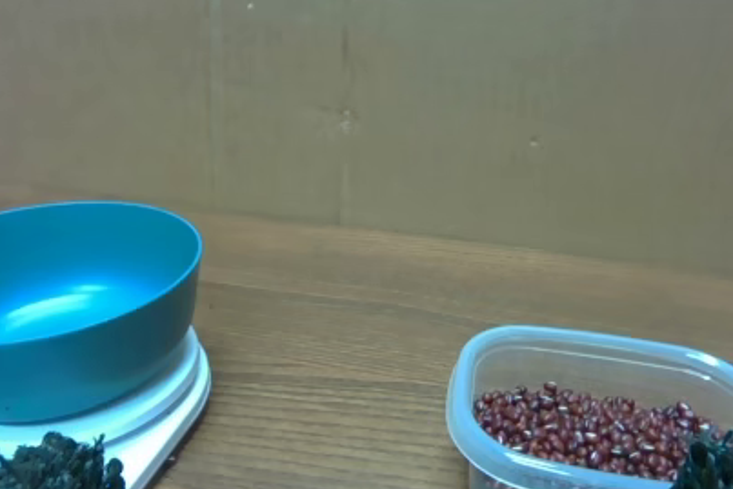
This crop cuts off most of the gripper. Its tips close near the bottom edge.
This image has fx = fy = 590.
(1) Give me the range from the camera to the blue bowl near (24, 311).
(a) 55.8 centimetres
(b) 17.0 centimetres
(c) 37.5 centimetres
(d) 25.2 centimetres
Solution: c
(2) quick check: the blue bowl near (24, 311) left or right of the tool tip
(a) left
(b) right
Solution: a
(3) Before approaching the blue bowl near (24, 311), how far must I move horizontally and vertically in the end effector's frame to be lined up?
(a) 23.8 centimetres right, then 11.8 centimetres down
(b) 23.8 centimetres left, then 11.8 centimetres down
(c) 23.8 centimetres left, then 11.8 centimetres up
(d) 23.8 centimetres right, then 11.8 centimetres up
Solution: b
